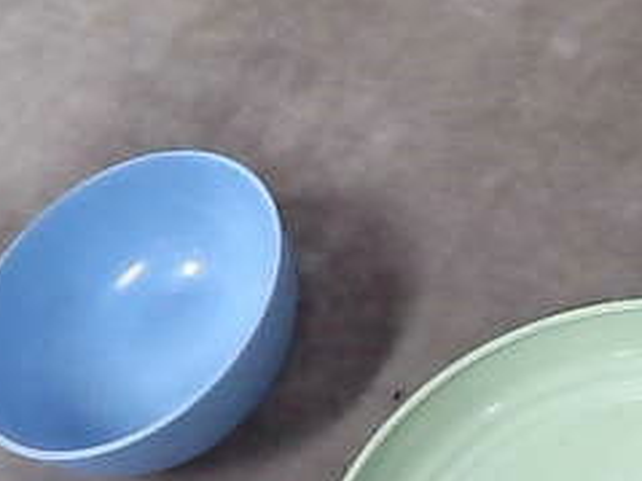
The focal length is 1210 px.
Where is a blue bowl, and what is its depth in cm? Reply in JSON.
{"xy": [130, 329], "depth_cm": 49.9}
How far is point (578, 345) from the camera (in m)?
0.387
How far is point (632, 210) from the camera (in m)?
0.434
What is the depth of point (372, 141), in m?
0.515
